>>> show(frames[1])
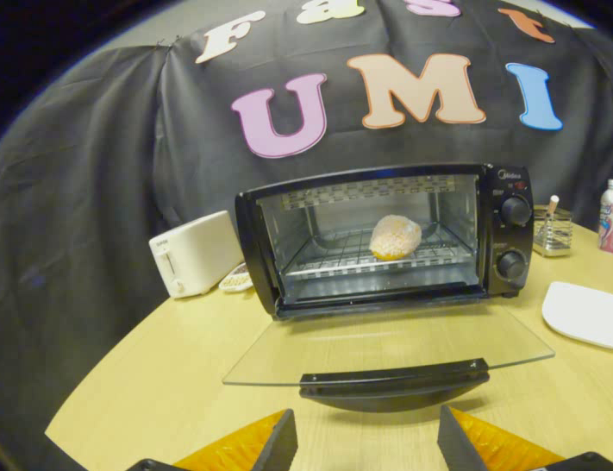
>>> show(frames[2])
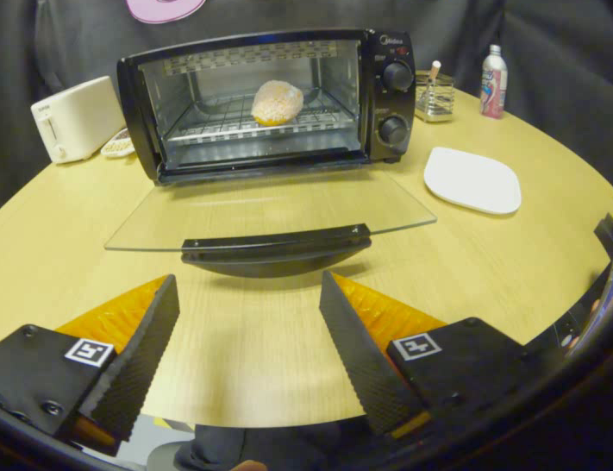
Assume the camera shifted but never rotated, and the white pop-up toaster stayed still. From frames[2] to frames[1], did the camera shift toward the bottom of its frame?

no

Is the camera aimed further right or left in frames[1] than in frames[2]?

left

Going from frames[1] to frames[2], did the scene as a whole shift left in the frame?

yes

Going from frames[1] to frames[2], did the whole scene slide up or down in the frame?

up

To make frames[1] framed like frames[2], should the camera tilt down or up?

down

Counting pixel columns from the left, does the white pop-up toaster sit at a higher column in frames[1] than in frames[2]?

yes

